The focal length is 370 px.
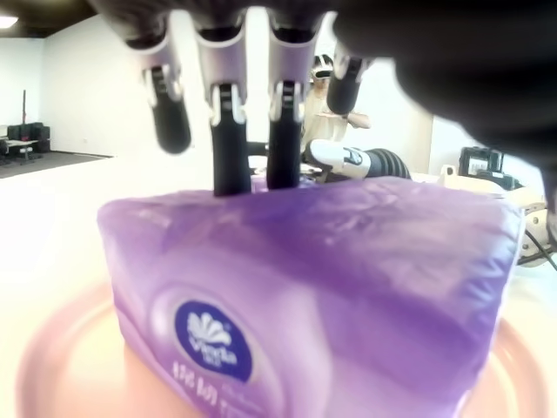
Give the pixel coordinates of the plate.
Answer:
[52, 356]

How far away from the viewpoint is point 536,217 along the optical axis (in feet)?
0.544

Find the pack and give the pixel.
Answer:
(305,278)
